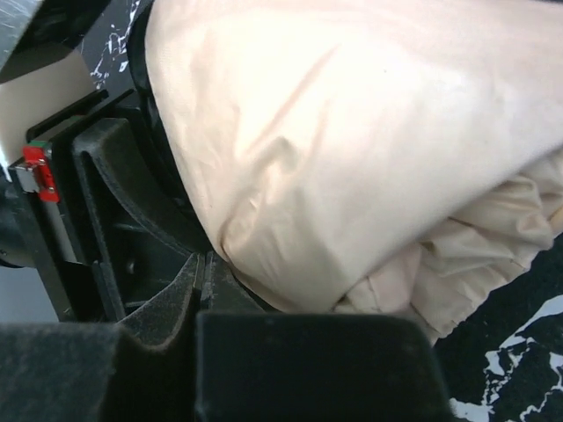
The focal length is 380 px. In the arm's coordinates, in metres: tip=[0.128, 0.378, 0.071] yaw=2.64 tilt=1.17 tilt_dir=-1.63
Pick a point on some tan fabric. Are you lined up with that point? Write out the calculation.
Tan fabric: at (382, 122)
Where the gripper would land if lowered straight down: (291, 258)
Offset right in the image ≈ 0.072 m
Offset up in the image ≈ 0.036 m
Image right, in the arm's axes = (cos(yaw), sin(yaw)) = (cos(2.64), sin(2.64)) = (-0.877, 0.481)
Image up, in the arm's axes = (-sin(yaw), cos(yaw)) = (-0.481, -0.877)
Move = offset right · image right + offset up · image up = 0.072 · (-0.877, 0.481) + 0.036 · (-0.481, -0.877) = (-0.080, 0.003) m
Target = tip + move = (0.128, 0.378) + (-0.080, 0.003) = (0.048, 0.381) m
Length of the move = √((-0.080)² + 0.003²) = 0.080 m
Lined up (within 0.02 m)? 0.080 ≥ 0.02, so no
